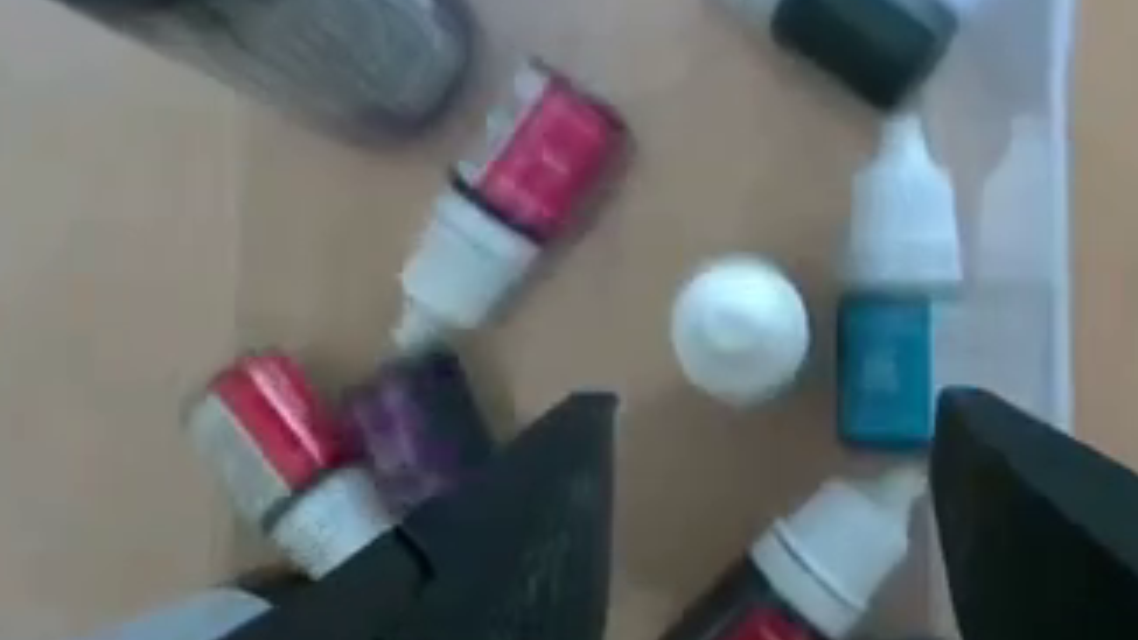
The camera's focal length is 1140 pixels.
1. Panning which way, left or right, would carry the blue bottle at (901, 250) out of view before it ever reaches the centre?
left
2. If a loop walks image rows from top to bottom, which of the blue bottle at (901, 250) or the small bottle at (754, 634) does it hit last?
the small bottle
